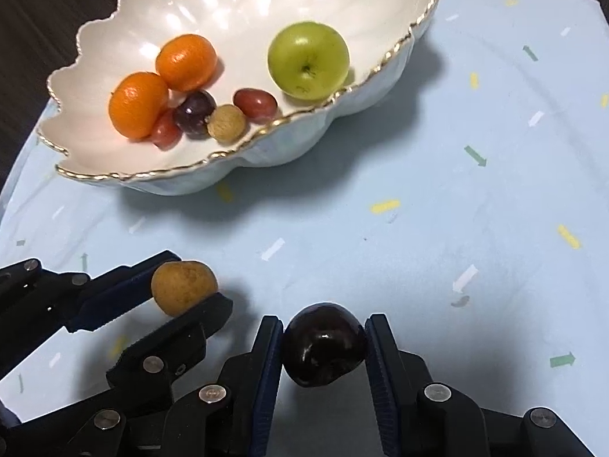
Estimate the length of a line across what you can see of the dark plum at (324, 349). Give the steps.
True span ≈ 2.5 cm
Edge pixels: (301, 310), (340, 376)
Span in the image = √((340 − 301)² + (376 − 310)²) = 77 px
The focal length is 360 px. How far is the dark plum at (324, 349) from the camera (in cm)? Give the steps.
Depth = focal length × true span / span in the image = 360 × 2.5 / 77 = 11.7 cm
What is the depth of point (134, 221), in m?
0.209
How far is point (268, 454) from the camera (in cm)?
14.1
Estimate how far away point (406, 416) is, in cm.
7.2
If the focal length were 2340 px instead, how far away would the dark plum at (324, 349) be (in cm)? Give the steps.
Depth = focal length × true span / span in the image = 2340 × 2.5 / 77 = 76.0 cm
